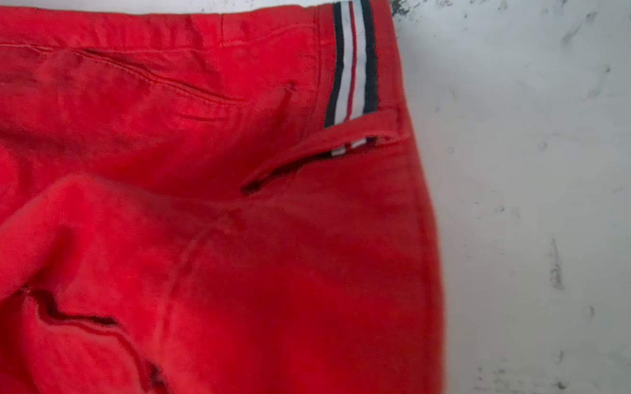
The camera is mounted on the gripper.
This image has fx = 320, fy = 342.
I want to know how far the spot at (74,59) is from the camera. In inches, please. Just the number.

8.7

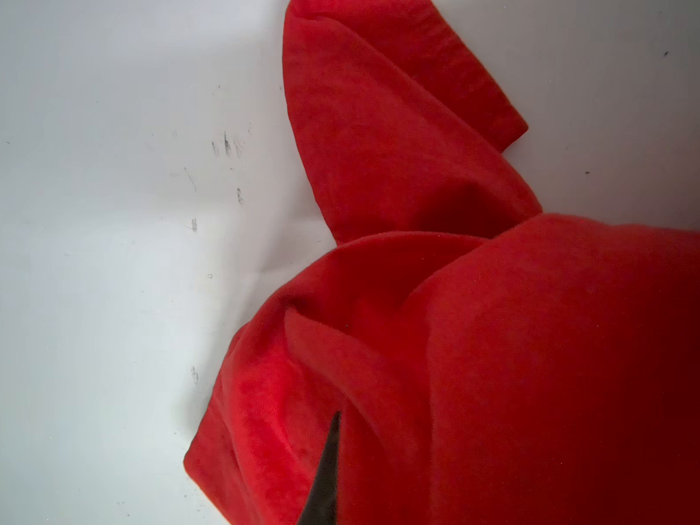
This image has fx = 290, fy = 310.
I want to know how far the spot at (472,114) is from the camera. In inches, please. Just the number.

8.1

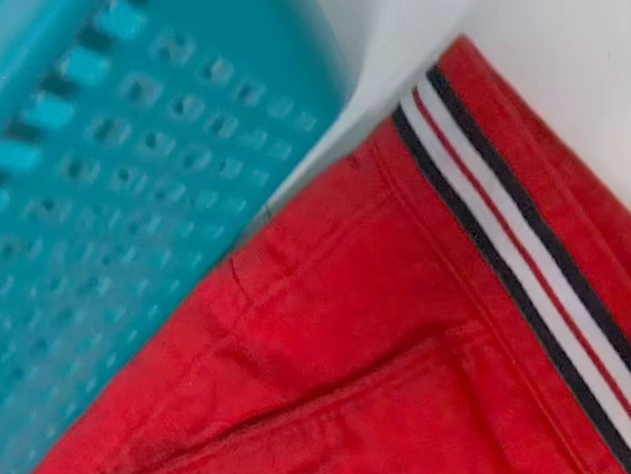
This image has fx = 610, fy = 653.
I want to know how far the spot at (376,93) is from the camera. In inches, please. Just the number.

8.2

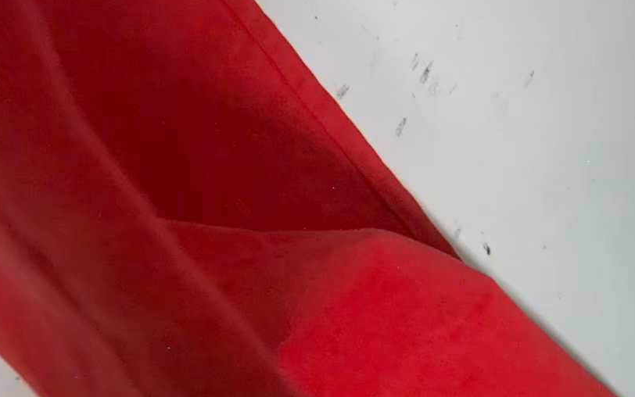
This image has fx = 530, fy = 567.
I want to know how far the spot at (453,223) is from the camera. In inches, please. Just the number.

12.5

